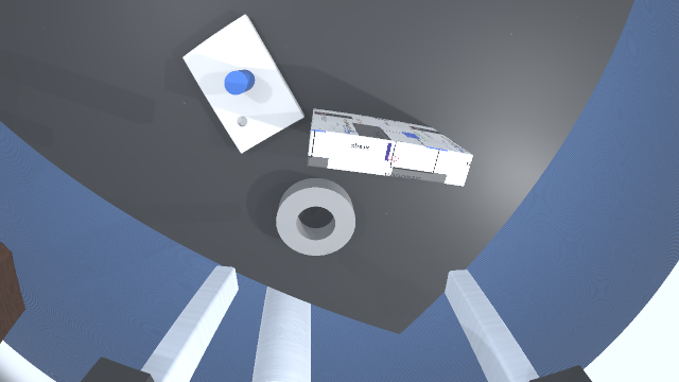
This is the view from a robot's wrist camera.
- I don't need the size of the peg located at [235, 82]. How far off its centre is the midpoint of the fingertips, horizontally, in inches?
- about 4.3 in
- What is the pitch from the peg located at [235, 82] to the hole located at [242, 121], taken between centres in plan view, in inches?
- about 1.2 in
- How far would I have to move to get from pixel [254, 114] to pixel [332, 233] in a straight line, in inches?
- about 4.5 in
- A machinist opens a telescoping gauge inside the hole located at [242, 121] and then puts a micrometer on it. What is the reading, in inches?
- about 0.3 in
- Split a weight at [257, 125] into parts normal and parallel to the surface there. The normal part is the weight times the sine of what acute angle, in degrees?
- about 90 deg
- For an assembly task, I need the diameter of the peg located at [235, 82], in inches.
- about 0.6 in
